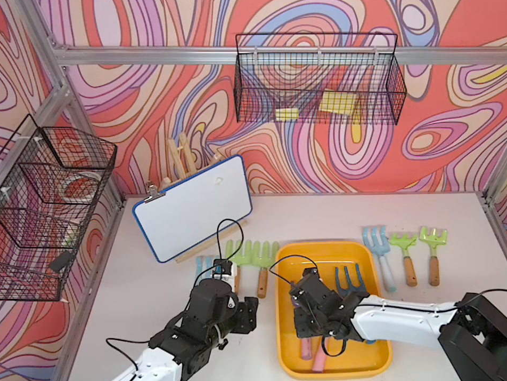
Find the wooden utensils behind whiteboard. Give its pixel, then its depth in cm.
(179, 160), 90.7 cm
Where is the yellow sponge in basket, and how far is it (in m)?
(343, 103), 0.914 m
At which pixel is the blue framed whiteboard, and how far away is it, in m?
(184, 216), 0.665 m
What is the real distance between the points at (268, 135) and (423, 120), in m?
0.43
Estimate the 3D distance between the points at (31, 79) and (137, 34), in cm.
25.0
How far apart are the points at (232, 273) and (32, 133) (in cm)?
51.0
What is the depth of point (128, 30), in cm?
88.6
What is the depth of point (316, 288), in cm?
73.3
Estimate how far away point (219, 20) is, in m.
0.88
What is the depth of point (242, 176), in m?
1.03
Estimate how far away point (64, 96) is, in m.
0.96
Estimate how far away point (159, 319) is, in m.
0.65
